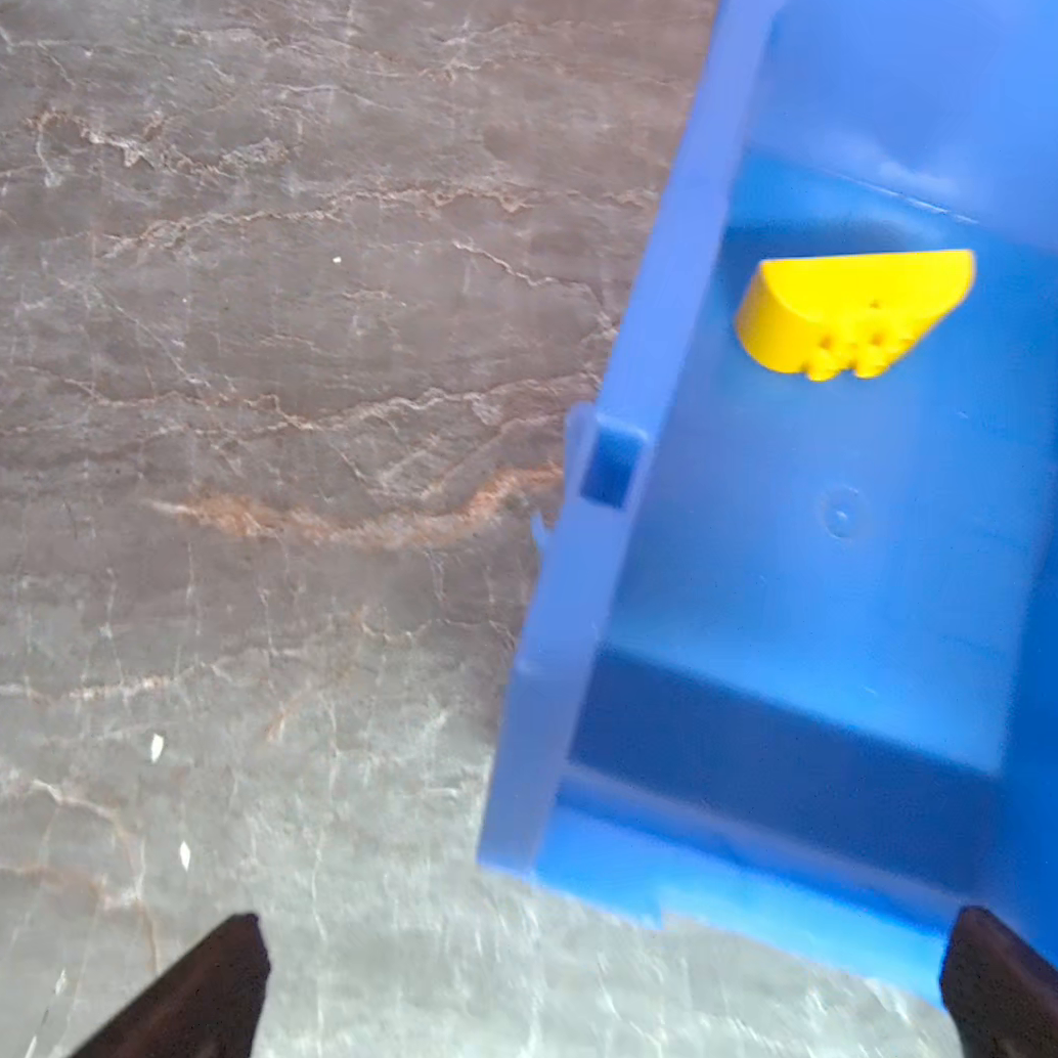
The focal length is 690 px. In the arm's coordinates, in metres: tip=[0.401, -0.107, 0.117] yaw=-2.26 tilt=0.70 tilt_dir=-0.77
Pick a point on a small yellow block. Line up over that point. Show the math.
Small yellow block: pixel (840, 312)
Going straight down, the gripper lands at: (582, 877)
Error right in the picture ~ 0.075 m
Error up in the picture ~ 0.136 m
Picture right, in the arm's axes = (cos(yaw), sin(yaw)) = (cos(-2.26), sin(-2.26)) = (-0.636, -0.772)
Picture up, in the arm's axes = (-sin(yaw), cos(yaw)) = (0.772, -0.636)
Move = error right * picture right + error up * picture up = 0.075 * (-0.636, -0.772) + 0.136 * (0.772, -0.636) = (0.057, -0.144) m
New position = tip + move = (0.401, -0.107) + (0.057, -0.144) = (0.458, -0.251) m
Distance to move = sqrt(0.057**2 + (-0.144)**2) = 0.155 m
Already lined up (within 0.02 m)? 0.155 >= 0.02, so no
